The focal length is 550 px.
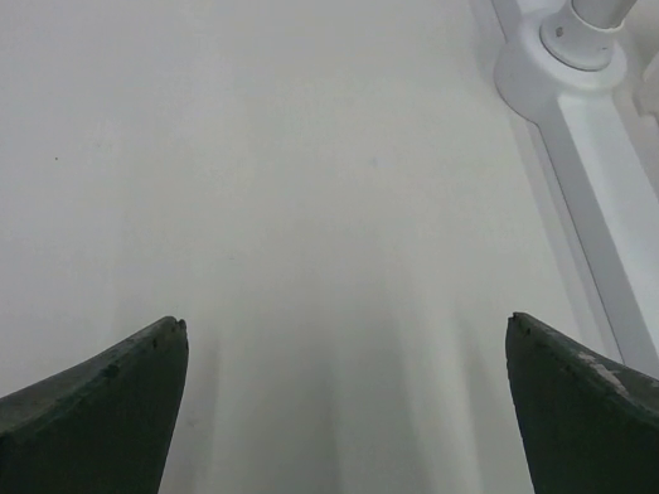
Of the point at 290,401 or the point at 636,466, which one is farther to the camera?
the point at 290,401

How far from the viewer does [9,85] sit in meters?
0.246

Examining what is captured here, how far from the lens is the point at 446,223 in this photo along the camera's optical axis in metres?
0.228

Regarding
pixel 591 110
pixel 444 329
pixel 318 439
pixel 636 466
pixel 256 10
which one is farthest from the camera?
pixel 256 10

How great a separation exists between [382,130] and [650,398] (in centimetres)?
18.6

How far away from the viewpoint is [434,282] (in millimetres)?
214

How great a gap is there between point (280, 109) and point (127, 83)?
70 mm

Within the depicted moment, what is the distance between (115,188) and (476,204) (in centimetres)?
15.1

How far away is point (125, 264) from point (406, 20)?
19.3 cm

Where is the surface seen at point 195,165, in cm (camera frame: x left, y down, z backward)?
(5.6, -3.4, -23.3)

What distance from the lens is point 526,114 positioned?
261 millimetres

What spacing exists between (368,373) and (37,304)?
0.120 meters

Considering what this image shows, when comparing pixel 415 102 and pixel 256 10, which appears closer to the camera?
pixel 415 102

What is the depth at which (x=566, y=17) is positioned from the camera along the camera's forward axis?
23.8cm

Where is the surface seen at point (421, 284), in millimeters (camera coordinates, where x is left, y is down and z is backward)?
(-36, 15, -213)

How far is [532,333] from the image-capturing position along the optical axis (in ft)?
0.416

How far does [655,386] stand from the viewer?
0.092 metres

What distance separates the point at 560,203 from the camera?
9.37 inches

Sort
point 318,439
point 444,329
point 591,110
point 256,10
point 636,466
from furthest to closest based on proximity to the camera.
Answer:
1. point 256,10
2. point 591,110
3. point 444,329
4. point 318,439
5. point 636,466

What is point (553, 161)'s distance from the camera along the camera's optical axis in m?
0.246

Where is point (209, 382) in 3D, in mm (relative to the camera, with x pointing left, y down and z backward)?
(41, 47, -188)

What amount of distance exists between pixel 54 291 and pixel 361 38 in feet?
0.616

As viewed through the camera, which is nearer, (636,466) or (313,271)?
(636,466)
